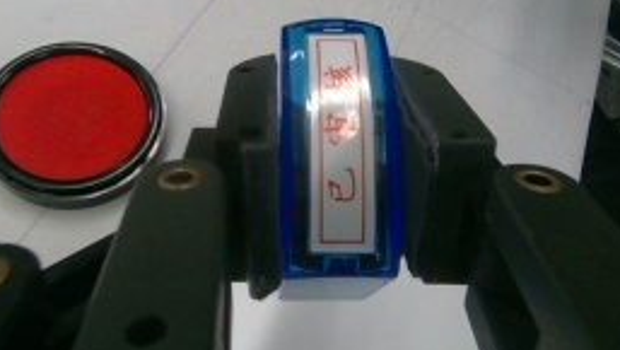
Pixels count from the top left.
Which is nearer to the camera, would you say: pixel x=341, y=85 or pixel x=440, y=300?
Pixel x=341, y=85.
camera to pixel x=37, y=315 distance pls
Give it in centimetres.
Roughly 6.1 cm.
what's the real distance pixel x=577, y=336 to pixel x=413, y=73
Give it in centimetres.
Roughly 6.5 cm.
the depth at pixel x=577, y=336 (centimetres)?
Roughly 5.5 cm.
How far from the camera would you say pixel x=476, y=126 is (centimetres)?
Roughly 8.8 cm.
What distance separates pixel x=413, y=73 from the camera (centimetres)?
Roughly 10.8 cm.
